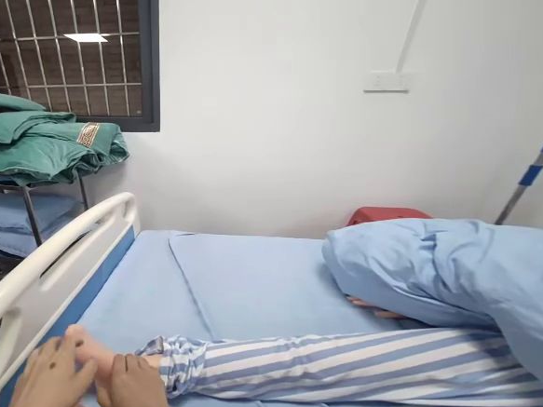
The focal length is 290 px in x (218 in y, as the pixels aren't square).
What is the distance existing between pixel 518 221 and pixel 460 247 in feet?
4.909

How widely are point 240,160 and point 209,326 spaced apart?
2.882 ft

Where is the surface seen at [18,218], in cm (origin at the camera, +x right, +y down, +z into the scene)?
(-115.4, 9.7, 106.0)

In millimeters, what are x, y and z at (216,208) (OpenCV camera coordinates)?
(-240, 30, 1276)

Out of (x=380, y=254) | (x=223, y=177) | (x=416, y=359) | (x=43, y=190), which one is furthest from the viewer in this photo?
(x=43, y=190)

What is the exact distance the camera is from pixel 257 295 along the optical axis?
811 mm

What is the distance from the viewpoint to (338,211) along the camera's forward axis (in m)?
1.482

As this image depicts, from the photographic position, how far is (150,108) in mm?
1231

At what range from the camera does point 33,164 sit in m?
0.742

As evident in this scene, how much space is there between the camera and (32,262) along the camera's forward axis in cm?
39.6

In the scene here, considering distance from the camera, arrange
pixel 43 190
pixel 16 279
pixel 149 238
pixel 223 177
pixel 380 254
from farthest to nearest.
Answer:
pixel 43 190 > pixel 223 177 > pixel 149 238 > pixel 380 254 > pixel 16 279

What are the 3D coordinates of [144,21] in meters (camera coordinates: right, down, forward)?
(-0.500, -0.990, 1.068)

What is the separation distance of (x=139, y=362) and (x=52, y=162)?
855 millimetres

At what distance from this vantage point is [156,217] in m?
1.320

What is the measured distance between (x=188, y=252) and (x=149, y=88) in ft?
3.188

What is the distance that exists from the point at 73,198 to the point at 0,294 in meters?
1.276

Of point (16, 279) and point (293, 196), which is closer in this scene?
point (16, 279)

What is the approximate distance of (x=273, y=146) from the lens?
1285 millimetres

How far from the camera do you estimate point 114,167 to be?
139.2 centimetres

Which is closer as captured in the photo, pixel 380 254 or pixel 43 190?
pixel 380 254

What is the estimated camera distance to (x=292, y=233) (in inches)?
54.78

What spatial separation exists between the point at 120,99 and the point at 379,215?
1.500 meters

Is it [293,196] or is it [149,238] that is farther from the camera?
[293,196]
